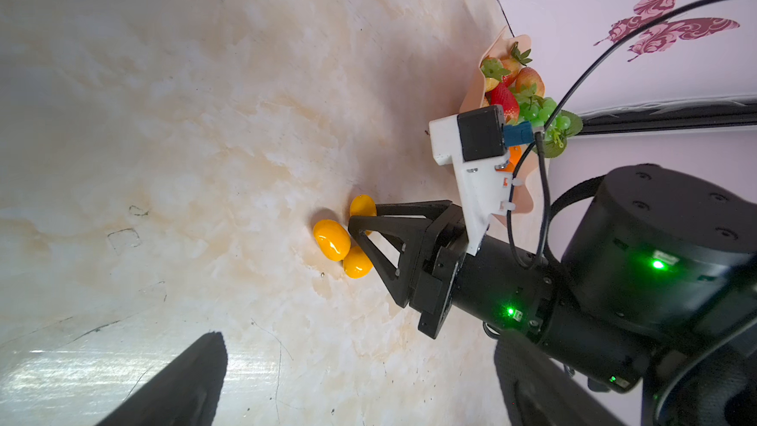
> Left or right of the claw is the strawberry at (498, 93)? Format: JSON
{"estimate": "right"}
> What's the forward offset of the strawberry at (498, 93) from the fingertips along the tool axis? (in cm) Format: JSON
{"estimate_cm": 33.0}
